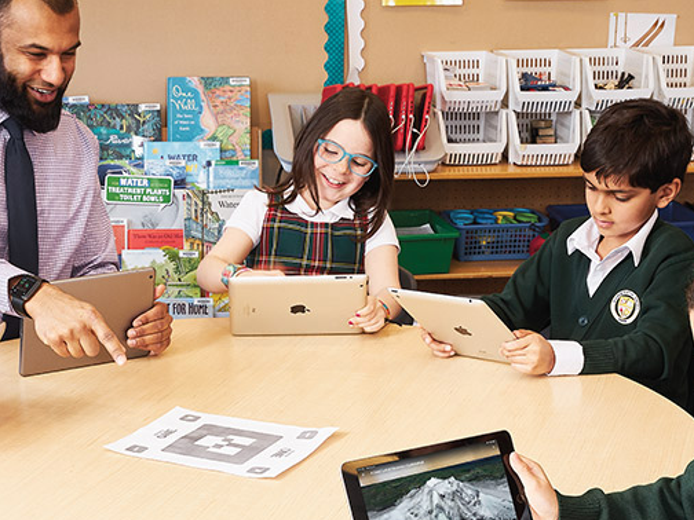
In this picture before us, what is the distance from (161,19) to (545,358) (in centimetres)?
231

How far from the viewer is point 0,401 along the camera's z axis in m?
1.97

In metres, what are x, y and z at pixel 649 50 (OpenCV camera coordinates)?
(1.00, -0.70, 4.19)

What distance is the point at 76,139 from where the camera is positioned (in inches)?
102

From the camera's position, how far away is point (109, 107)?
3.97 m

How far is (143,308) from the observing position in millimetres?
2223

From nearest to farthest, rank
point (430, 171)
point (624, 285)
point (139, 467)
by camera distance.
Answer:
point (139, 467)
point (624, 285)
point (430, 171)

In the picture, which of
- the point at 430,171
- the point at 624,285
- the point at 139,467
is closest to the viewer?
the point at 139,467

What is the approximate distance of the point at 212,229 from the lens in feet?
12.6

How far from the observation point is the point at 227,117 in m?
3.96

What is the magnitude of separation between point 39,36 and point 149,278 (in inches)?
20.5

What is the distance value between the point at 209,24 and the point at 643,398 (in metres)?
2.40

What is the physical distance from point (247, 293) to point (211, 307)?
1606 mm

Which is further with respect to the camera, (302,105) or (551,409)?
(302,105)

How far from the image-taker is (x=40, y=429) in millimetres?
1839

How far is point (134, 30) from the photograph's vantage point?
13.1 ft

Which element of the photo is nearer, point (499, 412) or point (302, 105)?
point (499, 412)

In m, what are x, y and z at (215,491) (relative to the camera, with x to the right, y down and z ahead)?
(-0.18, 0.31, 1.61)

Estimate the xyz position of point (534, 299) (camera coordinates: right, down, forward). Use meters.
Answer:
(0.39, 0.08, 2.57)

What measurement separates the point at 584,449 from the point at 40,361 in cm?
95

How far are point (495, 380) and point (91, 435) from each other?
72 centimetres

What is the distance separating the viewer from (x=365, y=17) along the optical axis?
4087 millimetres

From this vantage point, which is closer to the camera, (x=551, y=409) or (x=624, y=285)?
(x=551, y=409)
